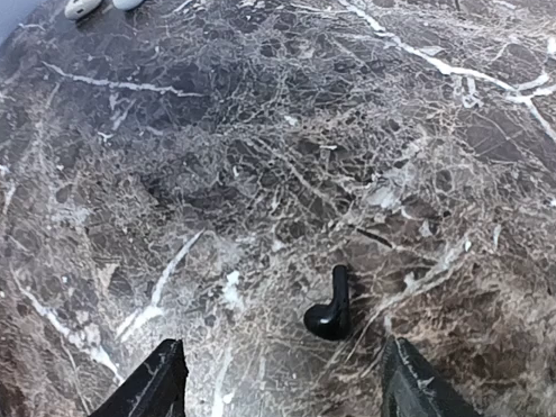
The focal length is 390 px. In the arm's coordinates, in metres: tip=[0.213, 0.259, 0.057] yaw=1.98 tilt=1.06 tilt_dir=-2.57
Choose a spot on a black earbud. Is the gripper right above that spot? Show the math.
Black earbud: pixel (327, 320)
Where the gripper would land: (323, 369)
Gap right in the image ~ 0.004 m
Gap up in the image ~ 0.018 m
Image right, in the arm's axes = (cos(yaw), sin(yaw)) = (cos(1.98), sin(1.98)) = (-0.398, 0.917)
Image up, in the arm's axes = (-sin(yaw), cos(yaw)) = (-0.917, -0.398)
Move = gap right * image right + gap up * image up = 0.004 * (-0.398, 0.917) + 0.018 * (-0.917, -0.398) = (-0.018, -0.003) m
Target = tip + move = (0.213, 0.259) + (-0.018, -0.003) = (0.195, 0.256) m
Length of the move = sqrt((-0.018)**2 + (-0.003)**2) = 0.018 m
Lined up (within 0.02 m)? 0.018 < 0.02, so yes
